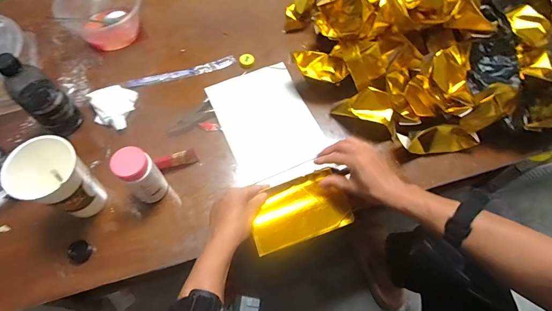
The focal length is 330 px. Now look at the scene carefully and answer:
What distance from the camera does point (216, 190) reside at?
1.822 feet

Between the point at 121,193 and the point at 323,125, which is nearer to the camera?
the point at 121,193

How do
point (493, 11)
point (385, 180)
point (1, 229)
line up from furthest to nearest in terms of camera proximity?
point (493, 11), point (1, 229), point (385, 180)

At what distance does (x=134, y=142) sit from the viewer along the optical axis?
57.9 cm

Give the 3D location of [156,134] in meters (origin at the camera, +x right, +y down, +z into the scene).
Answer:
(-0.214, -0.038, 0.588)

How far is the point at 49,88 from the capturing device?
0.529m

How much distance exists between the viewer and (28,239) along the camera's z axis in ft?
1.640

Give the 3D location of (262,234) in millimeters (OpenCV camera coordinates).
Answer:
(-21, 119, 494)

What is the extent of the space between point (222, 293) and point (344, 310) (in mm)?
610

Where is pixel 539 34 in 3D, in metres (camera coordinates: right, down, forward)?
(0.477, -0.220, 0.593)

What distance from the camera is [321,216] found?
52.0 cm

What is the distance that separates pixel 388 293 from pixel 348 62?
0.617m

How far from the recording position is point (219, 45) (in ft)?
2.261

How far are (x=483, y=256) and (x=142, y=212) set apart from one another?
1.584 ft

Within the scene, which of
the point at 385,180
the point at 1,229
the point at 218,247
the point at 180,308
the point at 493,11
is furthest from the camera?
the point at 493,11

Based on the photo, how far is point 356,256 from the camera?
0.915 m

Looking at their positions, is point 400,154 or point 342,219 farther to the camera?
point 400,154

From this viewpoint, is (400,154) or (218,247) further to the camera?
(400,154)

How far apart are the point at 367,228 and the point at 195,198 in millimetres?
500

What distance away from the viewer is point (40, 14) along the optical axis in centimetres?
71.4

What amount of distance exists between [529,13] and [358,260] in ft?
2.203

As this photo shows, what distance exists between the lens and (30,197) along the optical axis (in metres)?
0.400

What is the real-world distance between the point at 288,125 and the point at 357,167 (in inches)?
7.23
